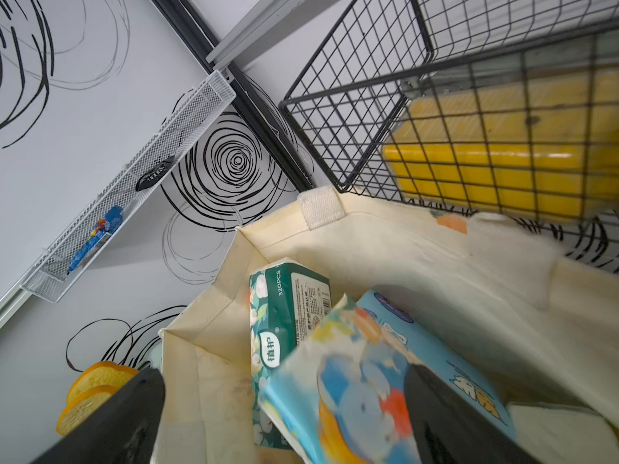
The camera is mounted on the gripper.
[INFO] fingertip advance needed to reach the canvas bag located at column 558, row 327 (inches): 1.2
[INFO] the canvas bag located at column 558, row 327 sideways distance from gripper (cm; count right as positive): +13.0
